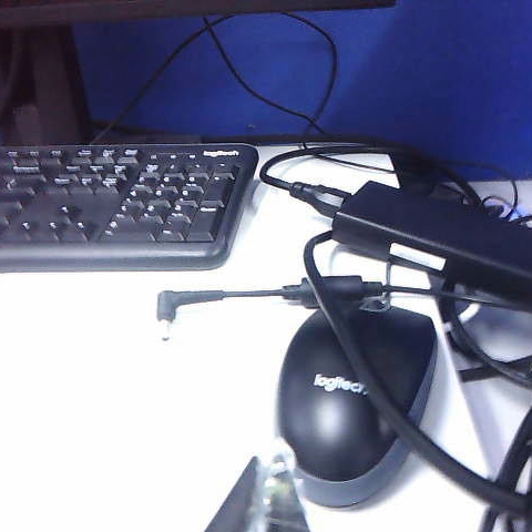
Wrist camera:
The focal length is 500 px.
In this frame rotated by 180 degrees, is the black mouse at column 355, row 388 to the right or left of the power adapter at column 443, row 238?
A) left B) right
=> B
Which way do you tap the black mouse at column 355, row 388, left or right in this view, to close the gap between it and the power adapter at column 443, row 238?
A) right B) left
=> A
